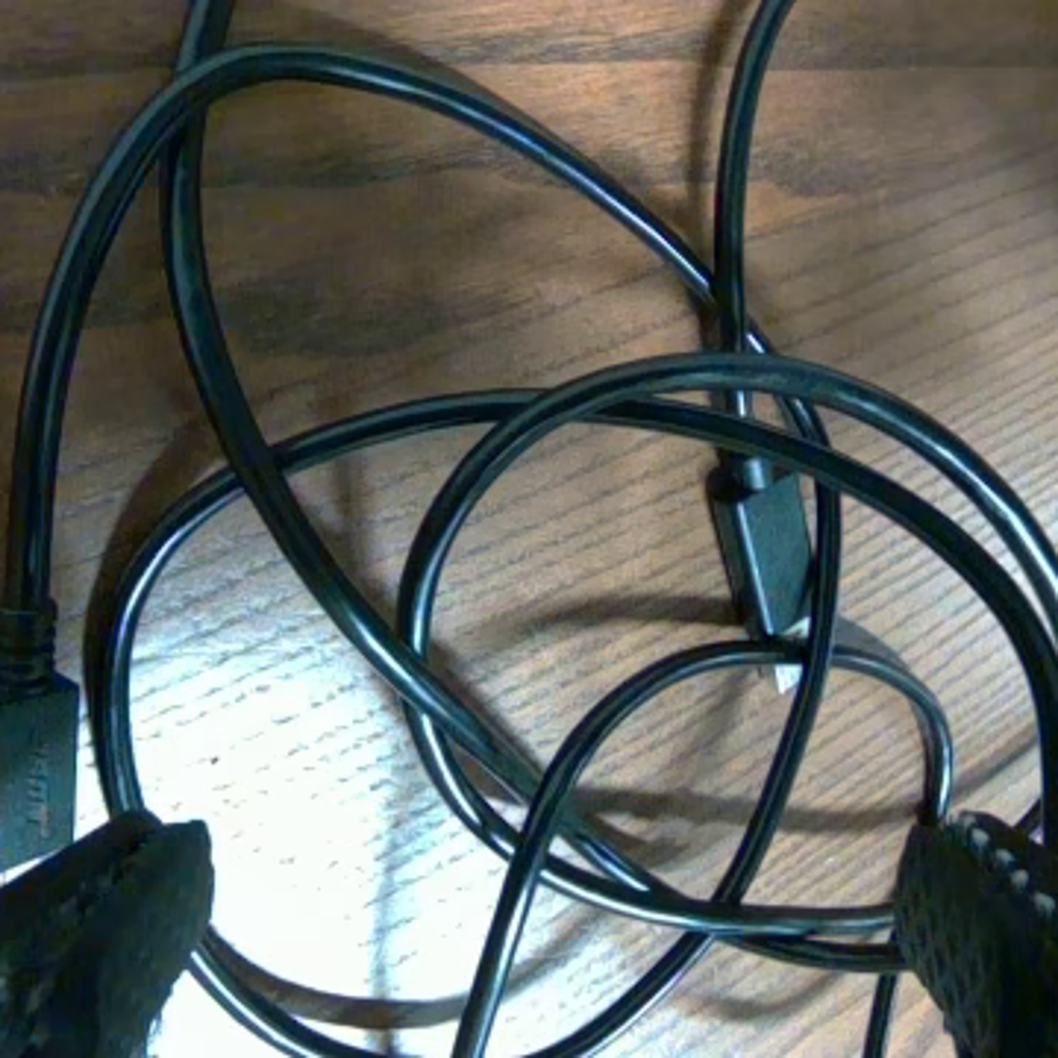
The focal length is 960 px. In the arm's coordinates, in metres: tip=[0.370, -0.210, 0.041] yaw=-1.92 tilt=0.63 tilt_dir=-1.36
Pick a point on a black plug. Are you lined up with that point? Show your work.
Black plug: pixel (22, 709)
Spot straight below the gripper: (373, 723)
Error right in the image ≈ -0.044 m
Error up in the image ≈ 0.010 m
Image right, in the arm's axes = (cos(yaw), sin(yaw)) = (cos(-1.92), sin(-1.92)) = (-0.342, -0.940)
Image up, in the arm's axes = (-sin(yaw), cos(yaw)) = (0.940, -0.342)
Move = error right × image right + error up × image up = -0.044 × (-0.342, -0.940) + 0.010 × (0.940, -0.342) = (0.024, 0.038) m
New position = tip + move = (0.370, -0.210) + (0.024, 0.038) = (0.394, -0.172) m
Distance to move = √(0.024² + 0.038²) = 0.045 m
Lined up (within 0.02 m)? 0.045 ≥ 0.02, so no
